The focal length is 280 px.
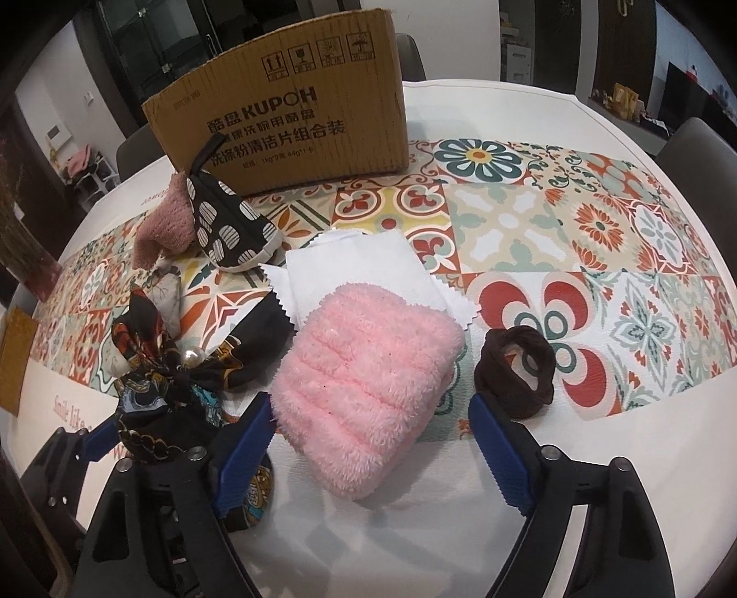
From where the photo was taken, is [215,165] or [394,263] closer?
[394,263]

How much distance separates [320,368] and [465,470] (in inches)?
3.46

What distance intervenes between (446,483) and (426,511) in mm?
17

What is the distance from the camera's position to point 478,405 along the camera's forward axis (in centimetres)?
10.0

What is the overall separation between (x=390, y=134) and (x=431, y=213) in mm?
75

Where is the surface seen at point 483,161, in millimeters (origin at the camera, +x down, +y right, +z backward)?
(-151, 107, -230)

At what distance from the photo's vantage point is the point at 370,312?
0.097 meters

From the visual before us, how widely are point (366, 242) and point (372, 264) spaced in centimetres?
2.1

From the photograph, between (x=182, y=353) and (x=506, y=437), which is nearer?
(x=506, y=437)

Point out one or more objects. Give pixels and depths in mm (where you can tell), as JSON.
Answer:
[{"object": "brown hair band", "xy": [515, 372]}, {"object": "patterned tablecloth", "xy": [599, 230], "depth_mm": 172}, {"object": "fluffy pink cloth", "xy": [364, 377], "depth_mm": 85}]

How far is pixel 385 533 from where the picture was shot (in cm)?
10.8

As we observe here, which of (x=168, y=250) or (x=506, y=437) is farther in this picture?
(x=168, y=250)

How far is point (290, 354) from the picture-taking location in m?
0.100

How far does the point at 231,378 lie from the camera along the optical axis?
147 millimetres

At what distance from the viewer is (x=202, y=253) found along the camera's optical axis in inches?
9.06

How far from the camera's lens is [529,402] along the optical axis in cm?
11.6

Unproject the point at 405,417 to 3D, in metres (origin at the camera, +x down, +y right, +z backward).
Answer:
(0.030, 0.010, -0.081)

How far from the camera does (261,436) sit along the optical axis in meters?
0.092
